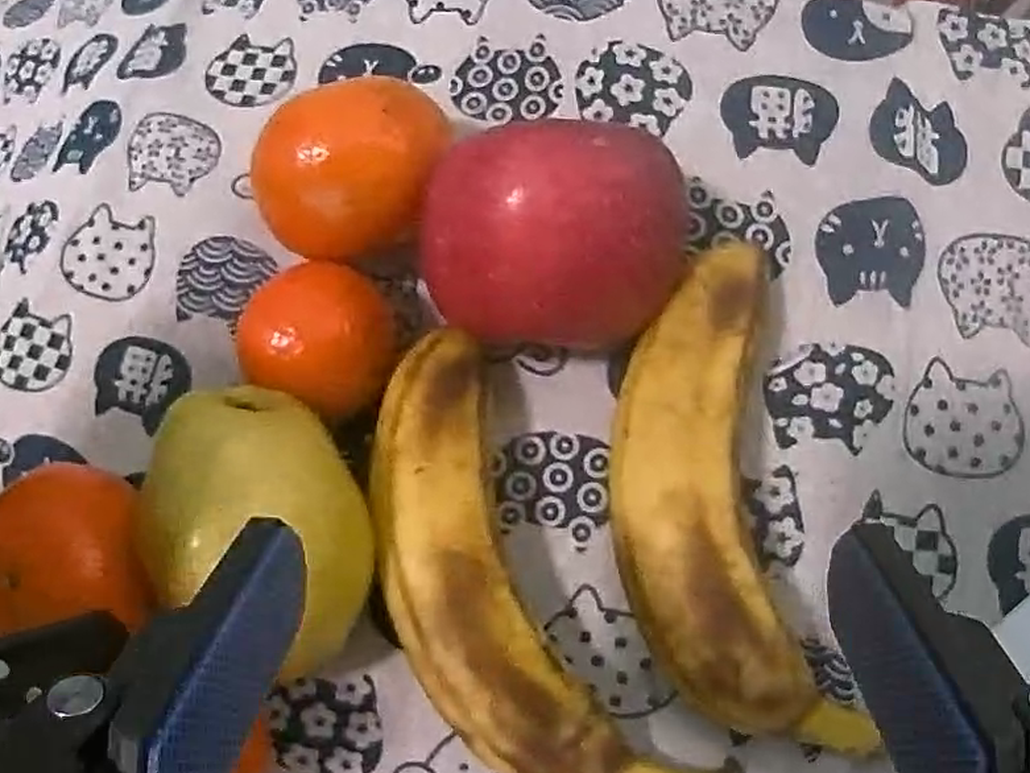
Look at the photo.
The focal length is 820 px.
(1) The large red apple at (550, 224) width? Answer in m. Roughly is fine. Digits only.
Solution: 0.07
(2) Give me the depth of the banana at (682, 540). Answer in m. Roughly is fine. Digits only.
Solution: 0.20
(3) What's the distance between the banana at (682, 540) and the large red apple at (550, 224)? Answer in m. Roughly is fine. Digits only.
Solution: 0.09
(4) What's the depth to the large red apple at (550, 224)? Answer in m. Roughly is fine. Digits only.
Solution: 0.20
